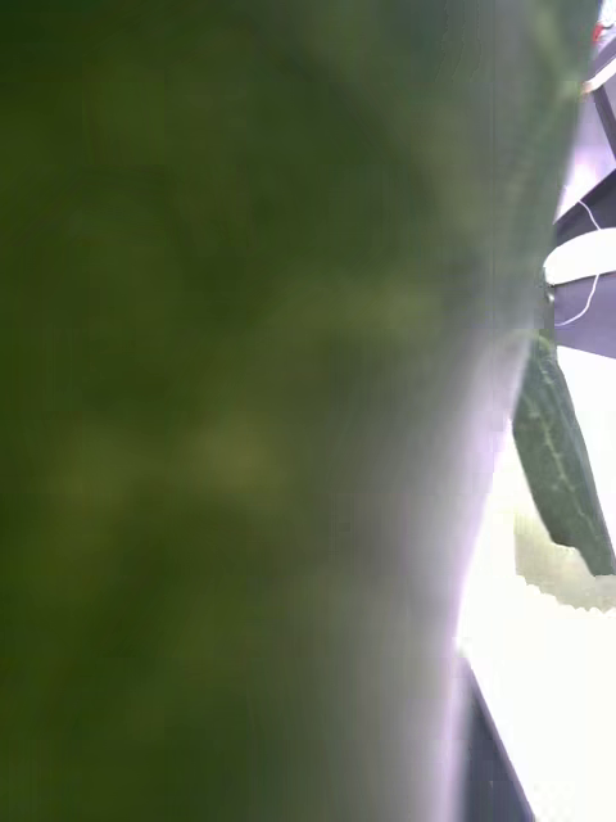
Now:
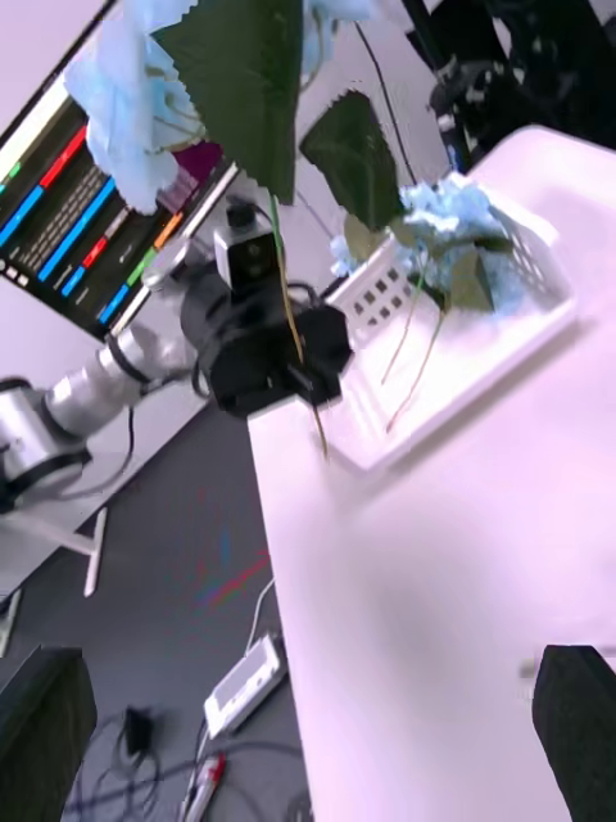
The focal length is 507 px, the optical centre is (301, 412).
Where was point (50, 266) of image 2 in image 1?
out of view
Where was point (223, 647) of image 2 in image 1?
out of view
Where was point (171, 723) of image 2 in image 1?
out of view
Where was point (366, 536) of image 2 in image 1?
out of view
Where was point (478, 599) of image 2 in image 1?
out of view
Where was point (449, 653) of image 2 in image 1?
out of view
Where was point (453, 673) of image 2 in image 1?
out of view
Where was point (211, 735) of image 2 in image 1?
out of view
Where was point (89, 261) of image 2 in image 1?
out of view
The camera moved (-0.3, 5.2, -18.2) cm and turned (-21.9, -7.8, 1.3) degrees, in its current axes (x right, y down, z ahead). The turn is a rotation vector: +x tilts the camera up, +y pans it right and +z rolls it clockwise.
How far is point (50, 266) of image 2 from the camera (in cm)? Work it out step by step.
Match in image 1: out of view, so can't triangulate
Estimated depth ≈ 170.3 cm
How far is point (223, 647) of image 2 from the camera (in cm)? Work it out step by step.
Match in image 1: out of view, so can't triangulate
Estimated depth ≈ 181.2 cm
